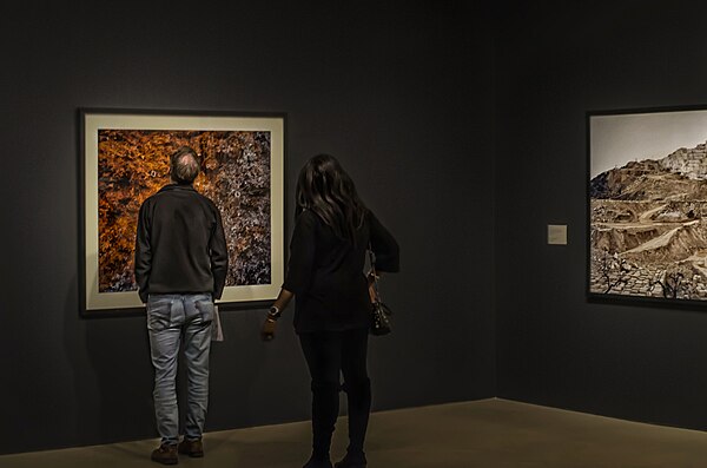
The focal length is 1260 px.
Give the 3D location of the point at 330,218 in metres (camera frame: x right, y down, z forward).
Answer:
(-0.10, -0.07, 5.51)

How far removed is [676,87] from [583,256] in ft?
3.73

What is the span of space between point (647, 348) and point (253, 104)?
2.60 meters

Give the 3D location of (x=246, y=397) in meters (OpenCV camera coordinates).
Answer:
(-0.60, 0.92, 7.05)

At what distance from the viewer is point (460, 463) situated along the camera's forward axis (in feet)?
20.1

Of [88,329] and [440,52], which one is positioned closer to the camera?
[88,329]

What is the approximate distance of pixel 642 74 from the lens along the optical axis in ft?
23.2

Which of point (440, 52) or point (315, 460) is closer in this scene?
point (315, 460)

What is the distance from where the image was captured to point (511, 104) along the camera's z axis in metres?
7.83

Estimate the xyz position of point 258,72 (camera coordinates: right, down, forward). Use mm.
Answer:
(-529, -900, 7023)

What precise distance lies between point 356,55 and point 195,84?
3.49ft

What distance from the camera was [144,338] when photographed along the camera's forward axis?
667 centimetres

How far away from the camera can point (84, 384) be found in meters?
6.52

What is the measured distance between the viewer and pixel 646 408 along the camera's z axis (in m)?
7.13

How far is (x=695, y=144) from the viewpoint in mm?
6836

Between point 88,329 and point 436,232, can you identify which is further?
point 436,232

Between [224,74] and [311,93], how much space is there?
56cm

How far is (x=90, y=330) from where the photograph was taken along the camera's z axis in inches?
257

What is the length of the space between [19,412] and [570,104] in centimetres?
358

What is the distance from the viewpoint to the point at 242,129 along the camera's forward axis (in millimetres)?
6926

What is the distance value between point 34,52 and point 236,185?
129 centimetres
